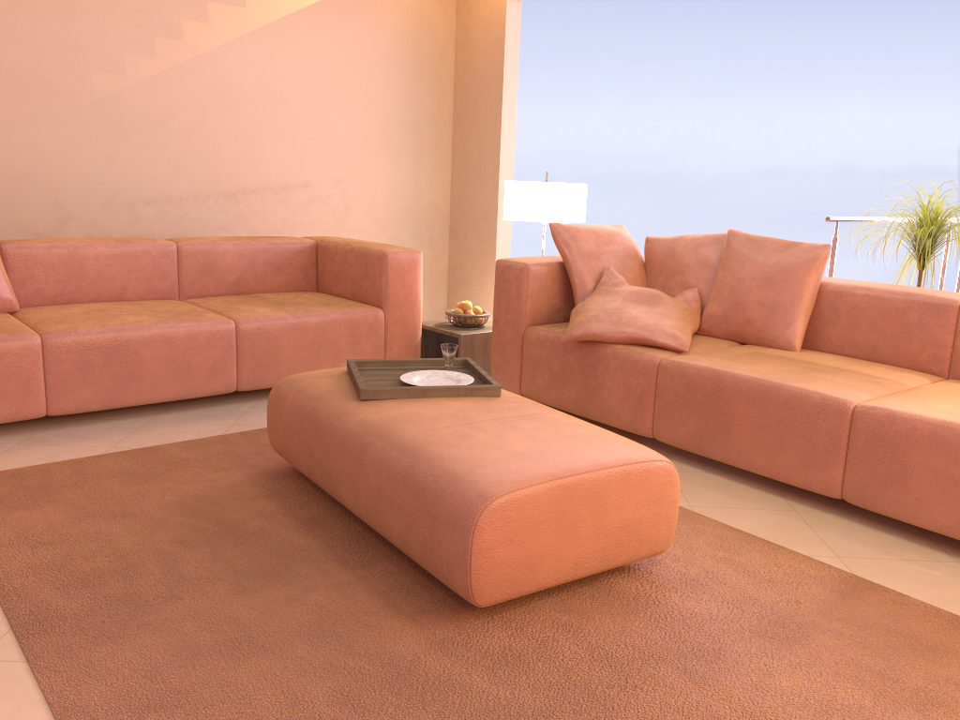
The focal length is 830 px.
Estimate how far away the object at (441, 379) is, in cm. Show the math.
Edge pixels: (399, 377), (474, 377)
True size ≈ 24.1 cm
Size in the image = 474 - 399 = 75 px
Depth = focal length * true size / size in the image = 830 * 24.1 / 75 = 266.7 cm
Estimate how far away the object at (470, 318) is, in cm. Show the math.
Edge pixels: (445, 313), (490, 317)
True size ≈ 23.4 cm
Size in the image = sqrt((490 - 445)^2 + (317 - 313)^2) = 45 px
Depth = focal length * true size / size in the image = 830 * 23.4 / 45 = 431.6 cm
